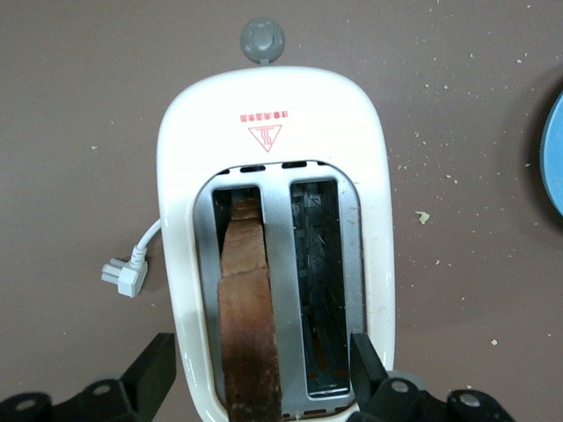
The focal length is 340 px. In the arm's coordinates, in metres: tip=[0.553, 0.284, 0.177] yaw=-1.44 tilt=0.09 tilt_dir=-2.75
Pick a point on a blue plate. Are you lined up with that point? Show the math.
Blue plate: pixel (548, 166)
Spot straight below the gripper: (269, 244)
Gap right in the image: about 0.273 m
Gap up in the image: about 0.074 m
Image right, in the arm's axes = (cos(yaw), sin(yaw)) = (cos(-1.44), sin(-1.44)) = (0.130, -0.991)
Image up, in the arm's axes = (-sin(yaw), cos(yaw)) = (0.991, 0.130)
Move = gap right * image right + gap up * image up = 0.273 * (0.130, -0.991) + 0.074 * (0.991, 0.130) = (0.109, -0.261) m
Target = tip + move = (0.553, 0.284) + (0.109, -0.261) = (0.662, 0.023) m
Length of the move = sqrt(0.109^2 + (-0.261)^2) = 0.283 m
Lined up (within 0.02 m)? 0.283 >= 0.02, so no
